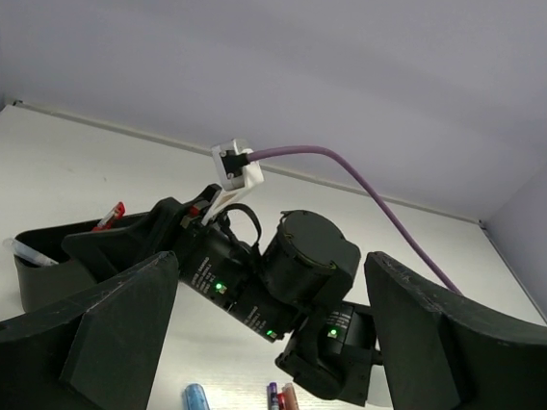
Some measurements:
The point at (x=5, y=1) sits 598 millimeters from the camera.
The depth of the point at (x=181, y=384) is 423 millimeters.
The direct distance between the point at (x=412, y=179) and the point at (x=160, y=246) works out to 780 millimeters.
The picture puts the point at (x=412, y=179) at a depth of 930 millimeters.
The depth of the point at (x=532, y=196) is 954 millimeters.
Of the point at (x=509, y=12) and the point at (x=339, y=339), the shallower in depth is the point at (x=339, y=339).
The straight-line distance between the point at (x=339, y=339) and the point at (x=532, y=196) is 916 millimeters.
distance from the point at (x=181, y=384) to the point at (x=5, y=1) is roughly 626 millimeters
